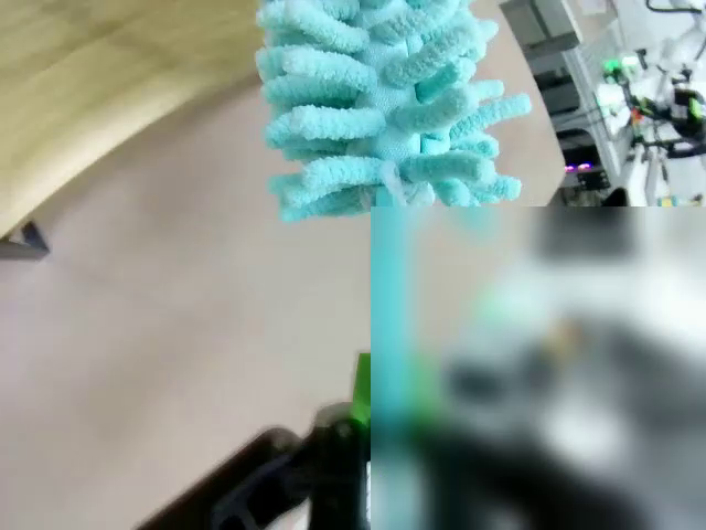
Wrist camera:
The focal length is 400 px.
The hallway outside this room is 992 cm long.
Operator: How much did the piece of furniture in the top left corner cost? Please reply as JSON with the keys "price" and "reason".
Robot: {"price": null, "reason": "The price can't be told from the photo."}
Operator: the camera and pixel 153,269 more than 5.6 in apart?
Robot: yep
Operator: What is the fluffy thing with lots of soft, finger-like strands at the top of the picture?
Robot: A teal microfiber duster
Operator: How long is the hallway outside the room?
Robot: 992 cm
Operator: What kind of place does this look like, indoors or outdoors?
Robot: Indoors, in a cluttered room
